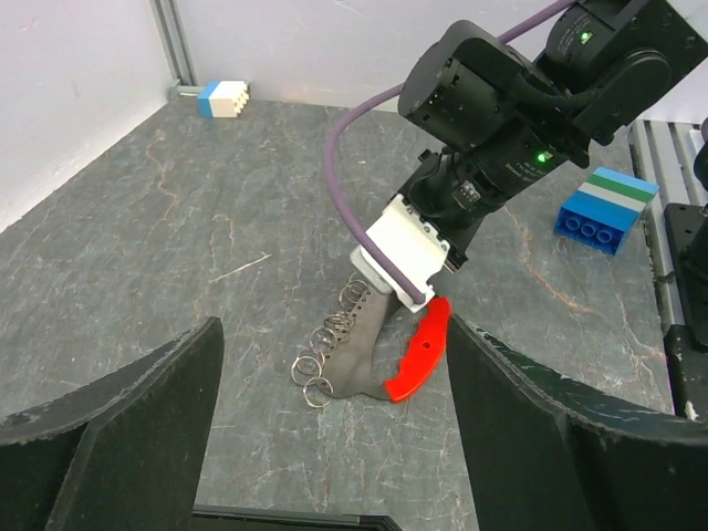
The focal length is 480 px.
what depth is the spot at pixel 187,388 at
0.111 metres

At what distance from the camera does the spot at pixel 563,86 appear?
0.302 metres

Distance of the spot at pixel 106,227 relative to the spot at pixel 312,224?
0.242 metres

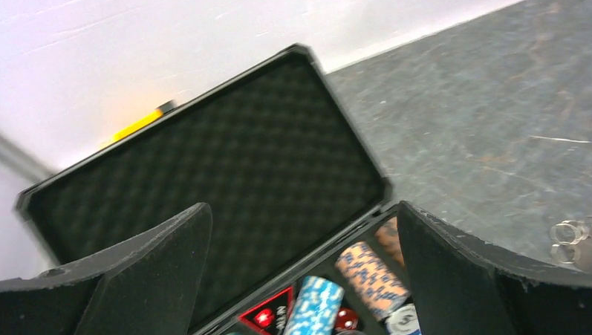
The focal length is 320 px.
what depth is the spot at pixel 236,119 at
0.362 metres

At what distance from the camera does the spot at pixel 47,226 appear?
0.315 metres

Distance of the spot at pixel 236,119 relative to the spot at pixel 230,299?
0.194 metres

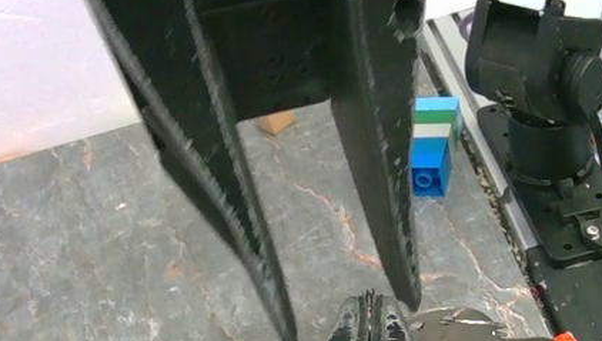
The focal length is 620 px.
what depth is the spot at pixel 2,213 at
0.669 metres

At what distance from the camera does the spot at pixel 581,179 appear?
0.446 metres

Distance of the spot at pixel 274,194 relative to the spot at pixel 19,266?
0.243 metres

